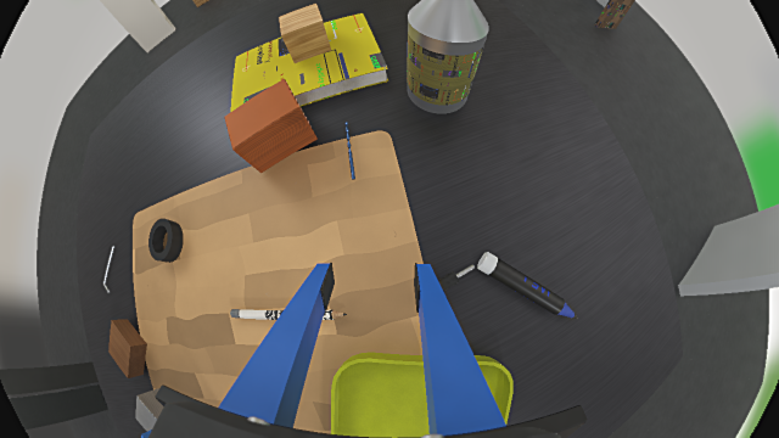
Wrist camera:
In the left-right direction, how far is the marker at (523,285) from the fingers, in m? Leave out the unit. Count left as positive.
-0.120
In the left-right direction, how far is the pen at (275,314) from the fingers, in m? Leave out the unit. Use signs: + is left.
+0.094
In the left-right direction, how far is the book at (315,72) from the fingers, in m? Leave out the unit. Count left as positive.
+0.077
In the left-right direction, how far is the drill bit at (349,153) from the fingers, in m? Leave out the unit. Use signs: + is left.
+0.032
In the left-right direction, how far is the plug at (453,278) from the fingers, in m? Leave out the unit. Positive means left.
-0.059
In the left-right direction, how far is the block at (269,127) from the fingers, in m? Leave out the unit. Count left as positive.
+0.096
